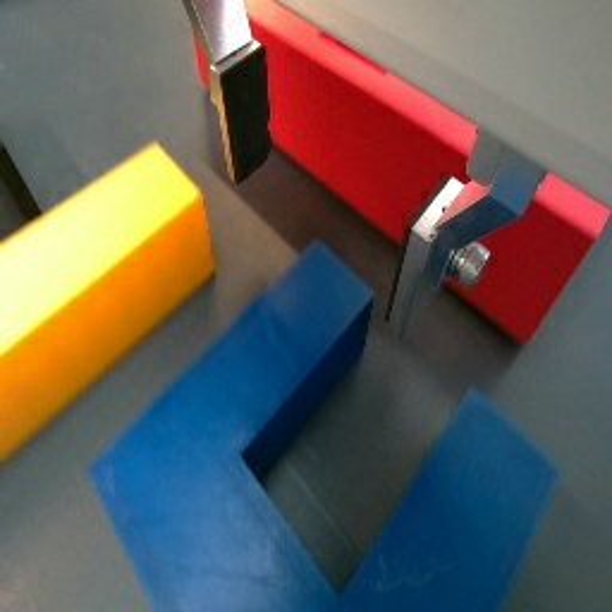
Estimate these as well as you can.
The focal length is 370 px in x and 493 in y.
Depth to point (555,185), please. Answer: 0.130m
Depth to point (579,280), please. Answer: 0.180m
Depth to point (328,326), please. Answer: 0.133m
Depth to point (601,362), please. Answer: 0.159m
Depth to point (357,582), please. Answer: 0.096m
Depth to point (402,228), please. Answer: 0.179m
